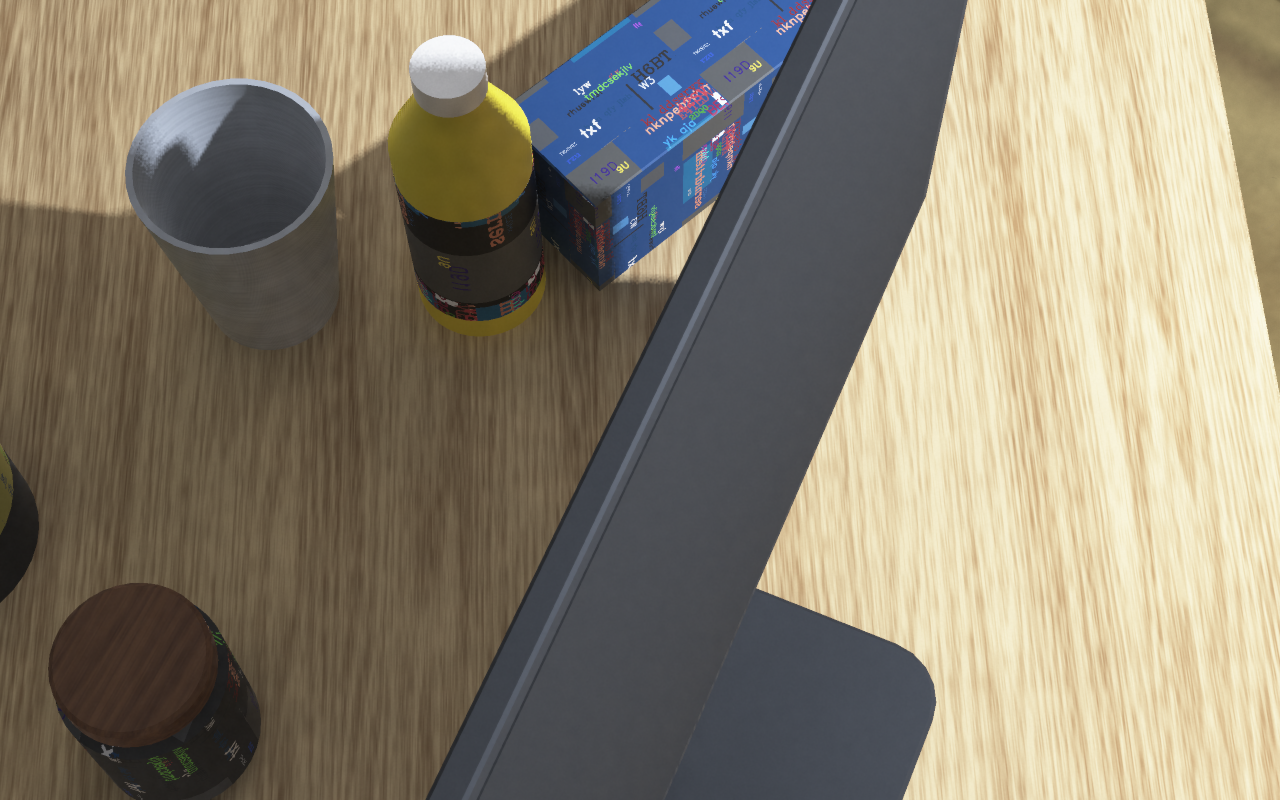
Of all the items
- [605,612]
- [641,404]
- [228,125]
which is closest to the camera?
[641,404]

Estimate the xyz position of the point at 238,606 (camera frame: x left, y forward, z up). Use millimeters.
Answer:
(173, 887, -89)

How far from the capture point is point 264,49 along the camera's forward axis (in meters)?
1.016

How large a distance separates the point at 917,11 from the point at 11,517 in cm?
45.4

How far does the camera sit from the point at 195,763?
2.636ft

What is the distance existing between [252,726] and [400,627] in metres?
0.078

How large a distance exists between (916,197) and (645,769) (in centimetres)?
28.3

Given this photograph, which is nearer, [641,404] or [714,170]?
[641,404]

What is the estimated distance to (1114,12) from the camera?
1.019m

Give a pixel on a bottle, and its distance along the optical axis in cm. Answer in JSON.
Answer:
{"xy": [467, 192], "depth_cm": 83.6}

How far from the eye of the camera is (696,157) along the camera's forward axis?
0.924 m

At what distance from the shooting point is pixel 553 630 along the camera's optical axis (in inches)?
17.28

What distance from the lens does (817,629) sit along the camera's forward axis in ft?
2.850

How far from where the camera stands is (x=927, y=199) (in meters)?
0.973

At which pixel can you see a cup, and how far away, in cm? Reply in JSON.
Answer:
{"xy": [243, 194], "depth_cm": 93.5}

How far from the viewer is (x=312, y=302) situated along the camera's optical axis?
0.915m

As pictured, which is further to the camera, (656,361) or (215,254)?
(215,254)

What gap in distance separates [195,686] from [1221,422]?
0.462 metres

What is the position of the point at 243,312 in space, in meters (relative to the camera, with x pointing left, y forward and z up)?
(0.173, 0.898, 0.038)
